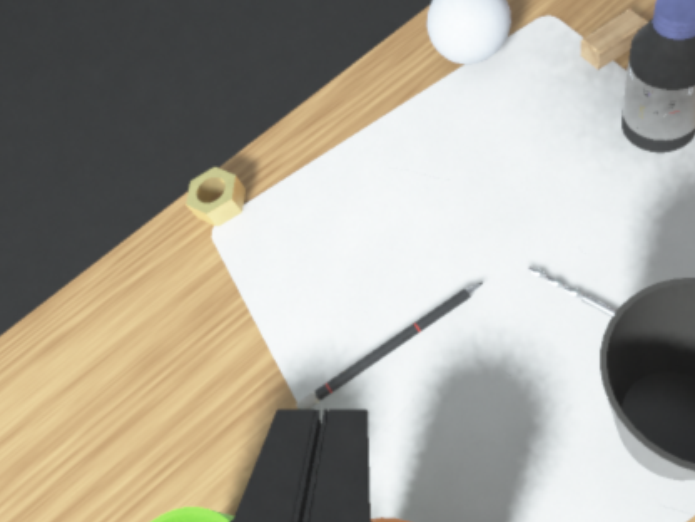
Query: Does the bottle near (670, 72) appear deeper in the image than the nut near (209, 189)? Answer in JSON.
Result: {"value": false}
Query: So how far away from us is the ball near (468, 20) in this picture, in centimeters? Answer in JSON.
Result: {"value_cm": 46.7}
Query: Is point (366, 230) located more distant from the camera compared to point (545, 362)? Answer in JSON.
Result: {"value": true}
